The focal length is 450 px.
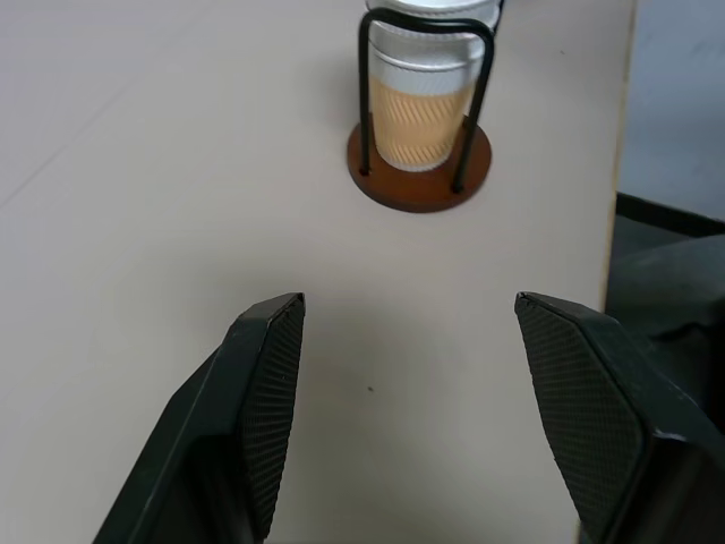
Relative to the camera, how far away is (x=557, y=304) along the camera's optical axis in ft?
0.290

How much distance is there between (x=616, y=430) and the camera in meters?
0.062

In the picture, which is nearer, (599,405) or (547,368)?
(599,405)

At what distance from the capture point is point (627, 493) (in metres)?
0.061

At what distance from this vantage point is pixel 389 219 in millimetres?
297

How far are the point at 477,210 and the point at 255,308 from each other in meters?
0.240

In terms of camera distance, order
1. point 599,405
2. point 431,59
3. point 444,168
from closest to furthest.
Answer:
point 599,405 < point 431,59 < point 444,168

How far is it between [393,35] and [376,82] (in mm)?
37

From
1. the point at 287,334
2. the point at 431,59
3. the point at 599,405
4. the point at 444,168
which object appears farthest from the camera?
the point at 444,168

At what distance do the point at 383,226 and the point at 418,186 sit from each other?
0.036 meters

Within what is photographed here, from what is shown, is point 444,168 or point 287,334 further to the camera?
point 444,168

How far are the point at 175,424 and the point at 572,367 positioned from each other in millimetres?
64

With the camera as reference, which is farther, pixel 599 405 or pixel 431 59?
pixel 431 59

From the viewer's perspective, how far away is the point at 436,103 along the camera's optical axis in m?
0.250

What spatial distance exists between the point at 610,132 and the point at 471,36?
0.600 feet

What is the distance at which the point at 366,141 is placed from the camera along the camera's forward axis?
0.927 ft

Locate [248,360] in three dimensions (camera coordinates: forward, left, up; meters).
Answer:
(0.070, 0.018, -0.014)

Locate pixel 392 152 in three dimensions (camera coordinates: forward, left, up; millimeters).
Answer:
(296, -20, 81)

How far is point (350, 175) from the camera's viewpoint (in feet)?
1.042

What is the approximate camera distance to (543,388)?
0.296 feet

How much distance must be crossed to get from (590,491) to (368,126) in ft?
0.798

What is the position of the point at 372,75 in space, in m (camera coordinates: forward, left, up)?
(0.251, -0.005, 0.112)

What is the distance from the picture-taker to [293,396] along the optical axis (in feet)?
0.292
